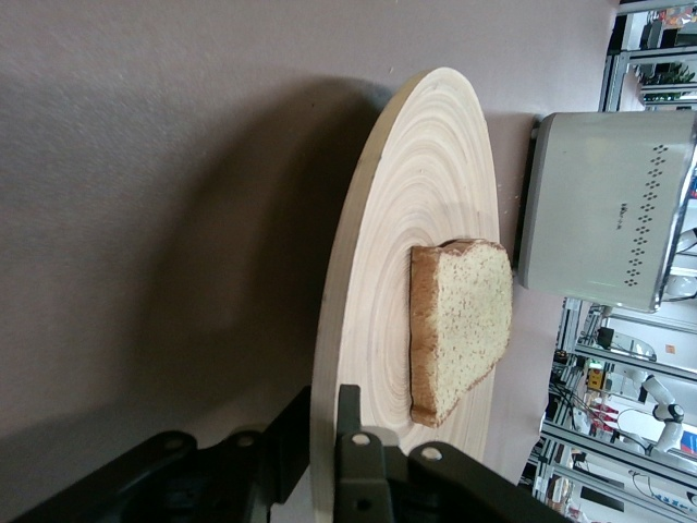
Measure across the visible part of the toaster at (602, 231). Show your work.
Actual span ≈ 23.8 cm
Edge pixels: (591, 301), (622, 112)
Span in pixels = √((622 - 591)² + (301 - 112)²) = 192 px
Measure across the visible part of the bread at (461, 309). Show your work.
Actual span ≈ 10.5 cm
Edge pixels: (461, 240), (461, 399)
Span in pixels = 399 - 240 = 159 px
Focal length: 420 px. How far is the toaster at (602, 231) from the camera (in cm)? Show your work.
Depth = focal length × actual span / span in pixels = 420 × 23.8 / 192 = 52.1 cm
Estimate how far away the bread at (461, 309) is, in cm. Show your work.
Depth = focal length × actual span / span in pixels = 420 × 10.5 / 159 = 27.7 cm
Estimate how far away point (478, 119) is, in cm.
26.1
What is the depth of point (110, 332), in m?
0.130
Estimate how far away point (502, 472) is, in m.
0.797
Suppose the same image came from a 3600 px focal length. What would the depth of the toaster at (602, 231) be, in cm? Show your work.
Depth = focal length × actual span / span in pixels = 3600 × 23.8 / 192 = 446.2 cm
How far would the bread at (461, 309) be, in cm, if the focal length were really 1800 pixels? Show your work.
Depth = focal length × actual span / span in pixels = 1800 × 10.5 / 159 = 118.9 cm
